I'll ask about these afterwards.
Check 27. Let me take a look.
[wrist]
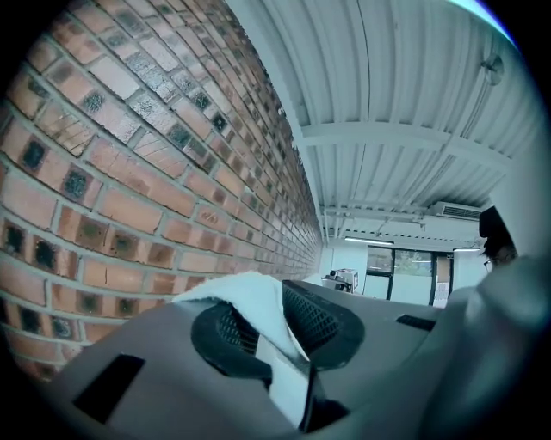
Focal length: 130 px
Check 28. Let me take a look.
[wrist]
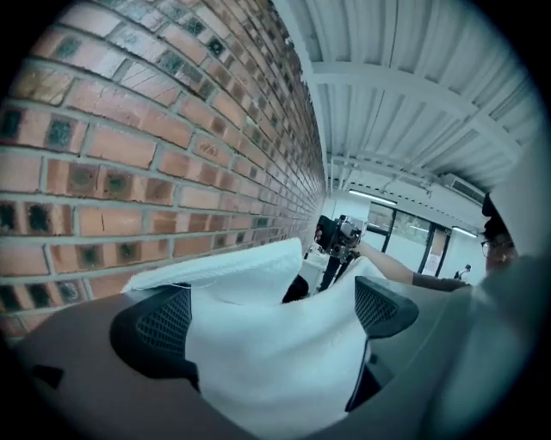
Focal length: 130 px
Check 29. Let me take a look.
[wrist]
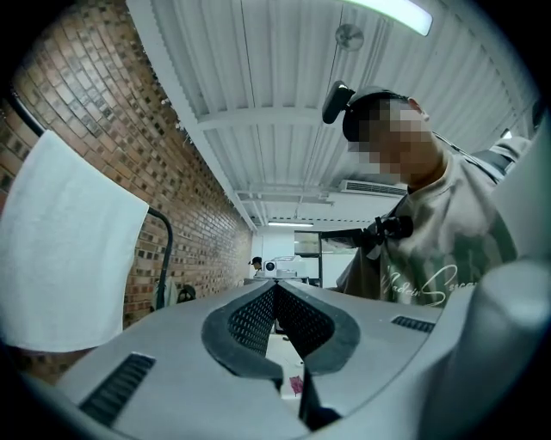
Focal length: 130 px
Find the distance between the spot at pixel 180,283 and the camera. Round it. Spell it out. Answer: three feet
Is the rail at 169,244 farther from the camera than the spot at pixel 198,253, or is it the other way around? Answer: the spot at pixel 198,253
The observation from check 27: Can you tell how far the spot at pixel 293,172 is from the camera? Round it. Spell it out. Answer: three feet
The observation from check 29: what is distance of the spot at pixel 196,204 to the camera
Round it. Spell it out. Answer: four feet
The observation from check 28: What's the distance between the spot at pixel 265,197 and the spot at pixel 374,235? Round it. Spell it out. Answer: fourteen feet
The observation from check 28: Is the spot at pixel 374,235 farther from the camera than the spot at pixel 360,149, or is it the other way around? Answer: the spot at pixel 374,235
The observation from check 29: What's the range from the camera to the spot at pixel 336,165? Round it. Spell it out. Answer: six feet
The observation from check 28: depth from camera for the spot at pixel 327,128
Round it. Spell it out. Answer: five feet
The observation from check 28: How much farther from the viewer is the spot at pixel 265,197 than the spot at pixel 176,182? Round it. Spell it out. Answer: one foot
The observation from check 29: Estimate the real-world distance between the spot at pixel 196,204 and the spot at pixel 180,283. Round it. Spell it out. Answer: three feet
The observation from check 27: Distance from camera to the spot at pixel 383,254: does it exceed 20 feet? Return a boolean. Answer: false
